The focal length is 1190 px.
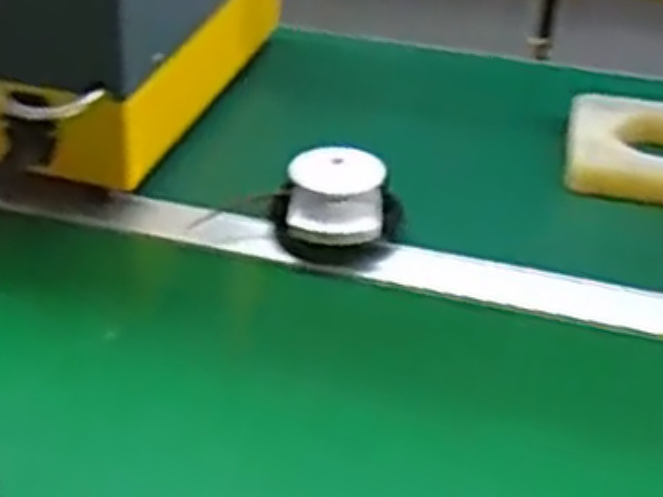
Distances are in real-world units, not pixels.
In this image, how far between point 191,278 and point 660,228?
368 millimetres

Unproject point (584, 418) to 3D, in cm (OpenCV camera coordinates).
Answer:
(19.8, 13.3, 95.7)

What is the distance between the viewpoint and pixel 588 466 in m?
0.957

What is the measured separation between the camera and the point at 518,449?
96.7 centimetres

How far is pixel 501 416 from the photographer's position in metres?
0.967

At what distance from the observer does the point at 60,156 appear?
2.799 feet

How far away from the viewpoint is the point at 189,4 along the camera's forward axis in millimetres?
898

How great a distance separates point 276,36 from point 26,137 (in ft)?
0.962

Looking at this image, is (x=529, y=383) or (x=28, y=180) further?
(x=529, y=383)

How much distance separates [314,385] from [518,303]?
0.215m

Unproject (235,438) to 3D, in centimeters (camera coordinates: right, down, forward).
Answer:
(-7.9, 15.5, 98.0)

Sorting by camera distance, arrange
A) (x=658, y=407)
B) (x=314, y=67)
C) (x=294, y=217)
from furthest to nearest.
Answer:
(x=314, y=67) → (x=658, y=407) → (x=294, y=217)

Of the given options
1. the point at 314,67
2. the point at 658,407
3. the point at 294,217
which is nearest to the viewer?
the point at 294,217

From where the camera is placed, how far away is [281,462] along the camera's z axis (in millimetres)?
981

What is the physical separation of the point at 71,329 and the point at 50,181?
14.9 centimetres

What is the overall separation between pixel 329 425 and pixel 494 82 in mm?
318

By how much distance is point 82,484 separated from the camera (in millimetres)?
983

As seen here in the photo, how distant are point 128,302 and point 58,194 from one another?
12.4 cm

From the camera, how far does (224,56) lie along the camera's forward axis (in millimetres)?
1000

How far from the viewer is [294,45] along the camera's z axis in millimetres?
1051

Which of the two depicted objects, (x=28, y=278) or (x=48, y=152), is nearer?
(x=48, y=152)

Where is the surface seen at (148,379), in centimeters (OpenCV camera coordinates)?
(-14.9, 10.6, 96.8)
